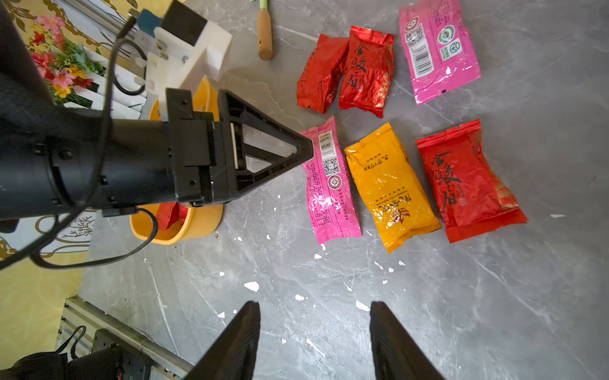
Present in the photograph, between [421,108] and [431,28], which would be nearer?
[431,28]

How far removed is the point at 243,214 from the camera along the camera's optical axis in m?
0.330

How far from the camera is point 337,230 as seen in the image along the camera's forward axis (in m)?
0.249

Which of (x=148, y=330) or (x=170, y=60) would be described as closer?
(x=170, y=60)

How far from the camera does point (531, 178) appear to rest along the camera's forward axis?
7.39 inches

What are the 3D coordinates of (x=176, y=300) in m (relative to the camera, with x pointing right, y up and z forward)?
(-0.231, -0.176, 0.368)

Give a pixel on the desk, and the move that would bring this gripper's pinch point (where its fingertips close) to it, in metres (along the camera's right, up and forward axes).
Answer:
[428,312], offset (0.112, -0.058, 0.110)

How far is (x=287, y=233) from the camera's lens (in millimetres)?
290

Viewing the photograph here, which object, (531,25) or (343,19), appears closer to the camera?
(531,25)

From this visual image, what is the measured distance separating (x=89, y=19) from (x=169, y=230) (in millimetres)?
691

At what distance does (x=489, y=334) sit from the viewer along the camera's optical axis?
0.601ft

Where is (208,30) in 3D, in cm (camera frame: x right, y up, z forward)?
(-8.2, 11.9, 17.0)

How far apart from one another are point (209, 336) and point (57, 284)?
21.86 inches

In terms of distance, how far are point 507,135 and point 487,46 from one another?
92mm

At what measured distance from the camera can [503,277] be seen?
18.5cm

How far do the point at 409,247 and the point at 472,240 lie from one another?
5.5 centimetres

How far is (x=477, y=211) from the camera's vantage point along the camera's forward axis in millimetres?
177

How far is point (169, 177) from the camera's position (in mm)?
144
